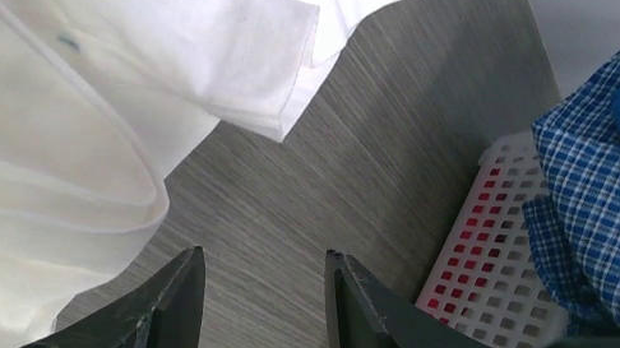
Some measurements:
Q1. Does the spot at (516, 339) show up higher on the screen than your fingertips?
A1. no

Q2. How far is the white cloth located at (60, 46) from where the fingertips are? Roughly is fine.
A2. 0.10 metres

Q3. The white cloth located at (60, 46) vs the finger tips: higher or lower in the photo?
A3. higher

